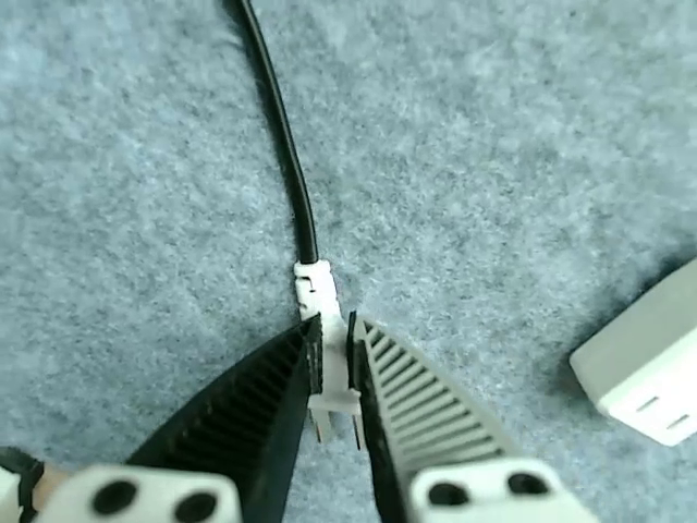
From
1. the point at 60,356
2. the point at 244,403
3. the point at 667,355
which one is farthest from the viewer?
the point at 60,356

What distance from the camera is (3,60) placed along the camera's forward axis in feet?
0.360

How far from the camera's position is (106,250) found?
0.419 feet

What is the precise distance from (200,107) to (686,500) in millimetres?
200

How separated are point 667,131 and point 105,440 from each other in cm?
17.8

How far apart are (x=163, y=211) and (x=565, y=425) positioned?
0.134 m

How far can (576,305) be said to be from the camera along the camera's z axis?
0.137 metres

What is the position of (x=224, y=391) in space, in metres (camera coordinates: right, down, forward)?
(-0.025, 0.027, 0.100)

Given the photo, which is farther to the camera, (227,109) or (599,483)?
(599,483)

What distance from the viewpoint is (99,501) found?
72 mm

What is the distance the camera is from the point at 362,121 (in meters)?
0.117

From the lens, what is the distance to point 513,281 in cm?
13.3

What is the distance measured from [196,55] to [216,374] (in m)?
0.086

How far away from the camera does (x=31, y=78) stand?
112 mm

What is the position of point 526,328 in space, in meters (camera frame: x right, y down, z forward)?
(0.050, 0.019, 0.139)

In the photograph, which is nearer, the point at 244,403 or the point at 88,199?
the point at 244,403

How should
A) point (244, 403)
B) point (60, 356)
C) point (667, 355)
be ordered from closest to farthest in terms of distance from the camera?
point (244, 403), point (667, 355), point (60, 356)

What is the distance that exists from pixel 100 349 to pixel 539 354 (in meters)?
0.125

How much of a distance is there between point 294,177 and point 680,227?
3.96 inches

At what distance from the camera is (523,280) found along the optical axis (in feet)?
0.437

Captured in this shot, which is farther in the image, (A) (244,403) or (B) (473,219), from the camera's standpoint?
(B) (473,219)

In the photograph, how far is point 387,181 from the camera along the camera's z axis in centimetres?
12.2

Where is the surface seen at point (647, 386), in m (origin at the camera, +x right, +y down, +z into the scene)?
(0.074, 0.031, 0.123)
